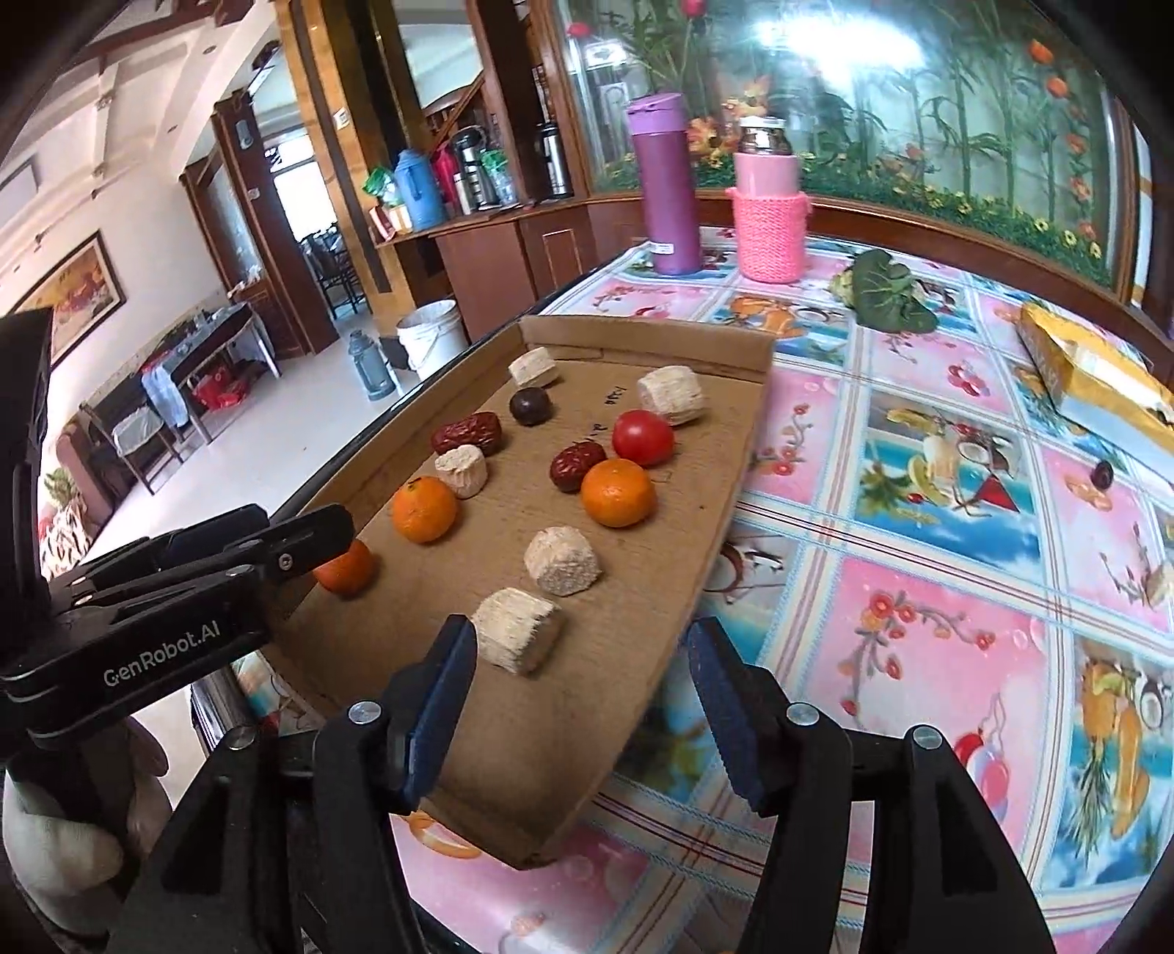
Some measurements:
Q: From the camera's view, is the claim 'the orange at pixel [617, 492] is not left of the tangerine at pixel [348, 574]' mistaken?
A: No
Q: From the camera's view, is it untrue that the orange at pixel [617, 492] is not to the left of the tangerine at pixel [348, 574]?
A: No
